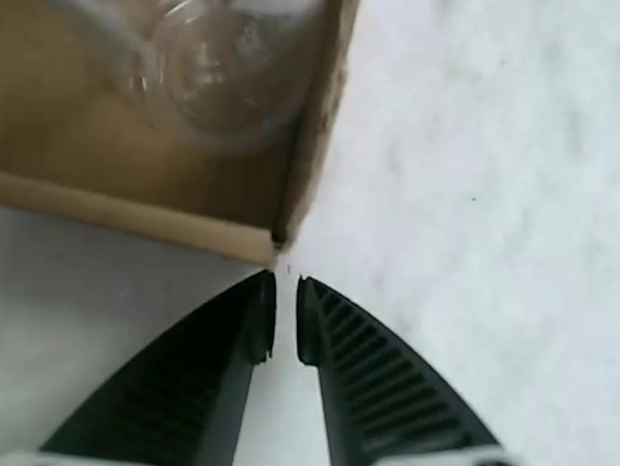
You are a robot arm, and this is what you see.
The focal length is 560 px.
(1) Depth of the spot at pixel (132, 339) from the viewer, in cm? Digits only.
Solution: 15
(2) Compute the norm of the vector from the spot at pixel (351, 69) to the spot at pixel (460, 291). Report lengths in cm. Digits only.
Solution: 7
(3) What distance separates the spot at pixel (351, 69) from the camera, in cm? Digits only.
Solution: 16
(4) How far off is the spot at pixel (460, 291) from whoever took this picture, in cm? Digits only.
Solution: 15
(5) what depth is the spot at pixel (485, 188) at
Report lengths in cm. Digits only.
Solution: 15
(6) How far does the camera sit from the spot at pixel (462, 183), in cm? Digits only.
Solution: 15
(7) How far from the spot at pixel (112, 347) is the spot at pixel (485, 188), in cm? Digits only.
Solution: 11
